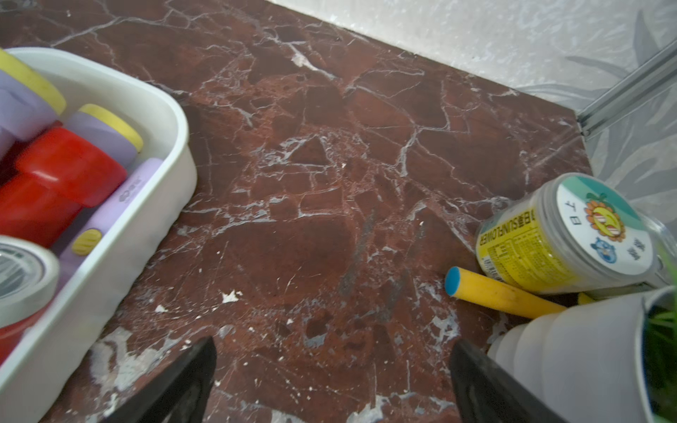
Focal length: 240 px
Input: What's the z-distance of the surface at (x=448, y=286) from the camera (cm)?
Output: 21.9 cm
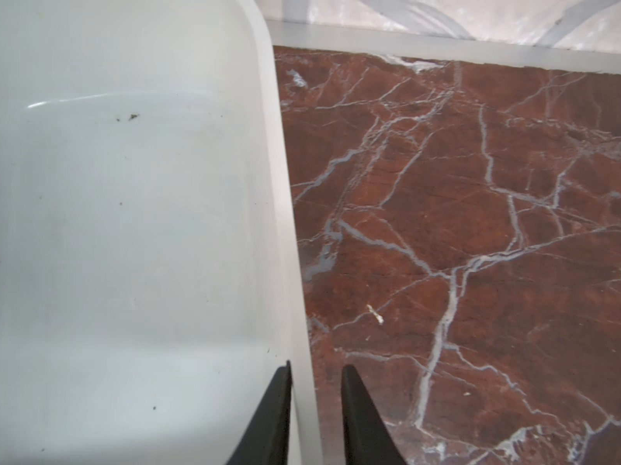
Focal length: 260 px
Input: What's the z-distance of the surface at (x=510, y=252) from the camera (cm)?
Output: 15.7 cm
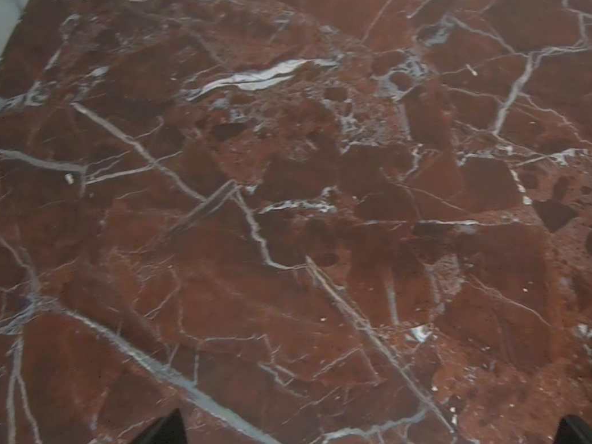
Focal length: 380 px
Input: What's the z-distance of the surface at (x=229, y=82) from the camera (cm)?
Output: 32.9 cm
